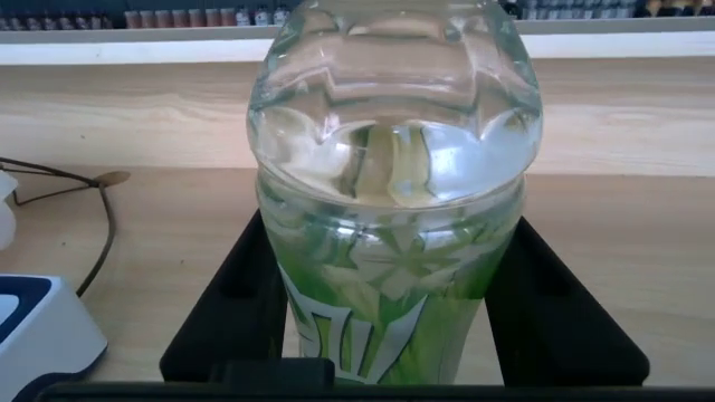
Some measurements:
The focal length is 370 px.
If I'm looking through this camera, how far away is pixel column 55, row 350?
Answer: 205 millimeters
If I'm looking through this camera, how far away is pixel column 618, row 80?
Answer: 361 millimeters
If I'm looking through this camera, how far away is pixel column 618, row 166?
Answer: 412 millimeters
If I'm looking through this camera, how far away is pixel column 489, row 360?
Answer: 230 millimeters
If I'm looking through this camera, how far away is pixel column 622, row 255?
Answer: 307 millimeters
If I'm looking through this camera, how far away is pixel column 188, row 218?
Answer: 377 millimeters
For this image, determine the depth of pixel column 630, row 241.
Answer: 320 millimeters
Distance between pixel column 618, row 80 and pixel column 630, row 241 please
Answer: 161 millimeters
